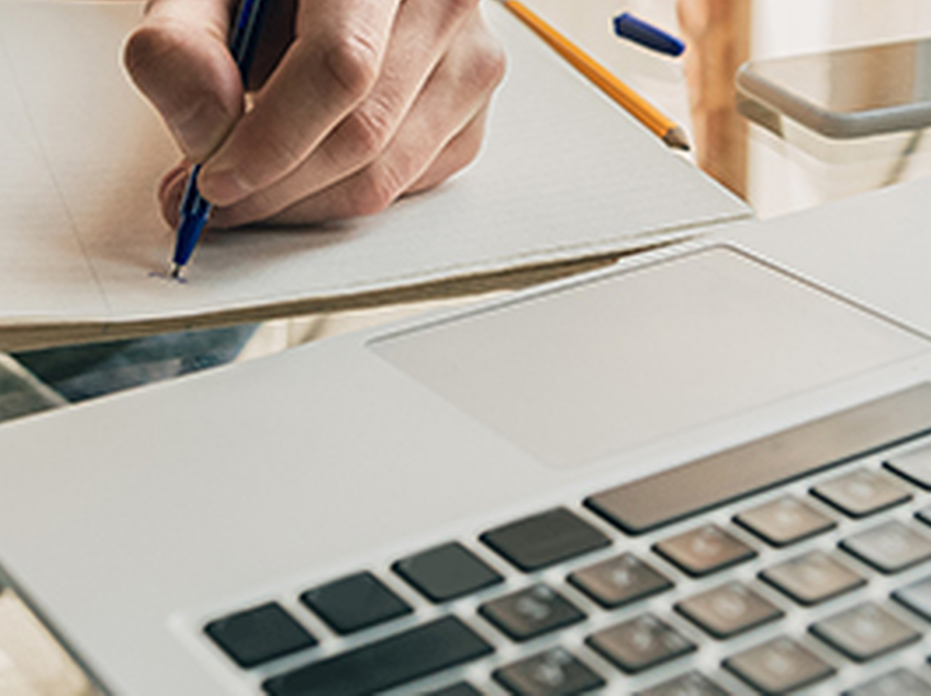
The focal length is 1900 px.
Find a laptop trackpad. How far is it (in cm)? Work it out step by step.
Location: (642, 351)
Edges: (376, 351), (922, 337)
Span in pixels = sqrt((922 - 376)^2 + (351 - 337)^2) = 546 px
Physical span: about 10.5 cm
Depth = focal length * physical span / span in pixels = 1900 * 10.5 / 546 = 36.5 cm
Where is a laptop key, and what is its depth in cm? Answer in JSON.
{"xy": [782, 456], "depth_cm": 32.2}
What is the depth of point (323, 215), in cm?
46.2
